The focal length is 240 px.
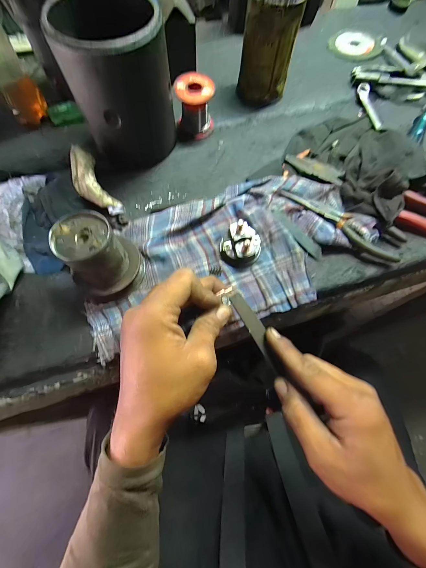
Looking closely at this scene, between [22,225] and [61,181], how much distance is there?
73 millimetres

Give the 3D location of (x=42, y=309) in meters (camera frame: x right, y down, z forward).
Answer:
(-0.188, 0.028, 0.264)

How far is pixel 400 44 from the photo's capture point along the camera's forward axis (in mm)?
466

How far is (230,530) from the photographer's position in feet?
1.053

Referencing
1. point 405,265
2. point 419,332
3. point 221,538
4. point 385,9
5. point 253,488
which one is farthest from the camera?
point 419,332

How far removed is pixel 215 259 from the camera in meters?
0.282

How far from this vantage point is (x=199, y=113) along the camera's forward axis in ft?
1.120

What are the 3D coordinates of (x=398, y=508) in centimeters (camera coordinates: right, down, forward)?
(13.3, 16.0, 17.1)

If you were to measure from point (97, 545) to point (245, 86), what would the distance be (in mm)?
542

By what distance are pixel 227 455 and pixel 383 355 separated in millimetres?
1219

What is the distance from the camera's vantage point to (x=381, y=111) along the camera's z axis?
1.306ft

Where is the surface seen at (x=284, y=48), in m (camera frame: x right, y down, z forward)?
(0.096, -0.315, 0.321)

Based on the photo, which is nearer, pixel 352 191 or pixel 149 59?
pixel 149 59

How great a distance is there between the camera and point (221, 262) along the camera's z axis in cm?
27.9

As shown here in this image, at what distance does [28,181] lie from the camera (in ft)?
1.015

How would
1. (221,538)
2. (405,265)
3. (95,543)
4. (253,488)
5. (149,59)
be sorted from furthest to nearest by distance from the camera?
1. (253,488)
2. (221,538)
3. (405,265)
4. (149,59)
5. (95,543)

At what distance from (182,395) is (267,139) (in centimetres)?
36.5

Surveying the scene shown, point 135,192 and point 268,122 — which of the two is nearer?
point 135,192

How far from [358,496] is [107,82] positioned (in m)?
0.411

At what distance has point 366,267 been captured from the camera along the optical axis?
27.8 cm

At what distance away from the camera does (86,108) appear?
264 mm

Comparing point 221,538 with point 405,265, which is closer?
point 405,265

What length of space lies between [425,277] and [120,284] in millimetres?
409
